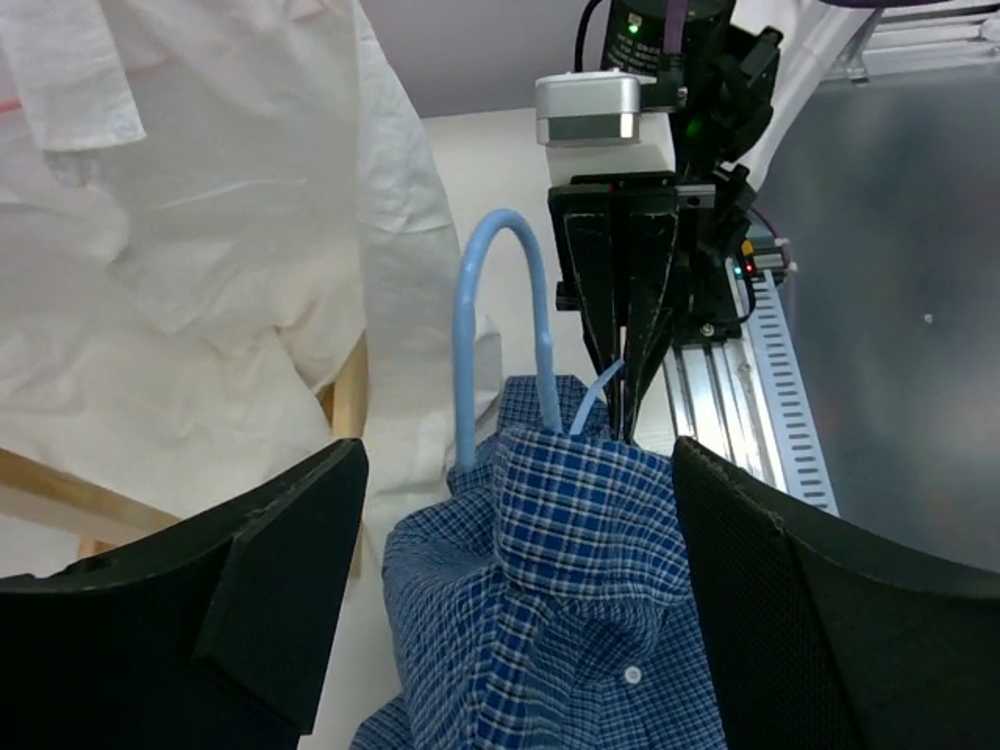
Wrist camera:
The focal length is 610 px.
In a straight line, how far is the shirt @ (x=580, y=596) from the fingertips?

approximately 62 millimeters

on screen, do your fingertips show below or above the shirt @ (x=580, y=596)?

above

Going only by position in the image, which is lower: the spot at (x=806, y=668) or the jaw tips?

the spot at (x=806, y=668)

